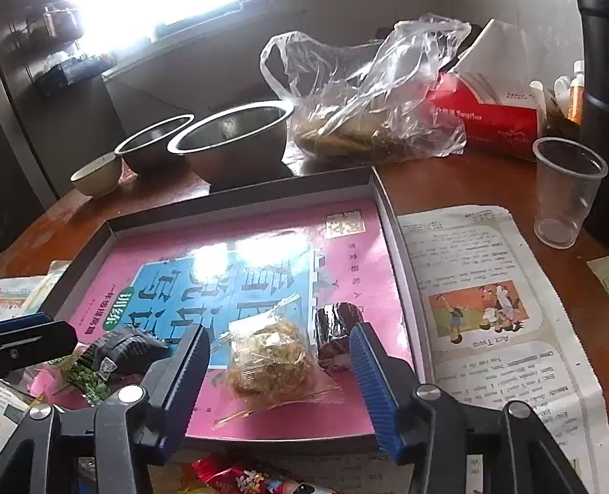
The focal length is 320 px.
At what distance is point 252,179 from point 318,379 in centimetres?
29.7

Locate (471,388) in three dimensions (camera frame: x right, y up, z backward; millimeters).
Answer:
(93, -78, -149)

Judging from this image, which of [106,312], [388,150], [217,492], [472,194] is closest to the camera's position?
[217,492]

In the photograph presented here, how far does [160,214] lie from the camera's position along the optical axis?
1.044 feet

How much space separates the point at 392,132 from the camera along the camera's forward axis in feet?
1.05

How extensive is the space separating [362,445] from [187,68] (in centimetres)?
141.3

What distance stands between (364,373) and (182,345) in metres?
0.06

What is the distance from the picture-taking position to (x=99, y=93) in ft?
3.48

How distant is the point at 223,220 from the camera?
316 mm

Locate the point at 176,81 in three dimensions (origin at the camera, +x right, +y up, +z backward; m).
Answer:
(-0.532, 0.709, -1.165)

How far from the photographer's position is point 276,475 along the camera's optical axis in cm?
11.3

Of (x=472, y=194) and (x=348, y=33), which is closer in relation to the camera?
(x=472, y=194)

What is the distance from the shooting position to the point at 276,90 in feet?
1.16

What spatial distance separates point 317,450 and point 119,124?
4.938 feet

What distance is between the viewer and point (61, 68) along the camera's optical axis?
2.251 ft

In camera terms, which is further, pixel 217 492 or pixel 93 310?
pixel 93 310

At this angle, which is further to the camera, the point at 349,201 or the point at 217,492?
the point at 349,201

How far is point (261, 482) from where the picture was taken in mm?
107

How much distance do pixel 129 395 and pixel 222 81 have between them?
4.496 feet

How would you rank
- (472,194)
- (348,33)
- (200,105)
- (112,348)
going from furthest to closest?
(200,105), (348,33), (472,194), (112,348)

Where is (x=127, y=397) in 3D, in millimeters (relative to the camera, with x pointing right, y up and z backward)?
(-46, -40, -68)

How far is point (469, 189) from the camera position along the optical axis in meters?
0.29

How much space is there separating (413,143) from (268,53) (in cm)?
18.9
